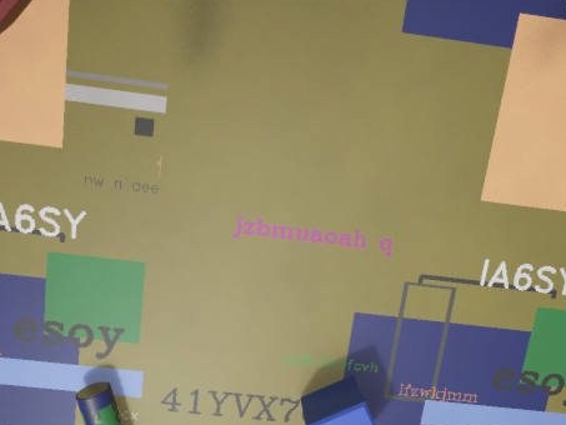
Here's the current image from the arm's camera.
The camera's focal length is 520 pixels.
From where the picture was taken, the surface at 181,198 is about 20.7 cm away.
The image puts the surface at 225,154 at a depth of 20.5 cm.
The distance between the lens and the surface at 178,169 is 20.5 cm.
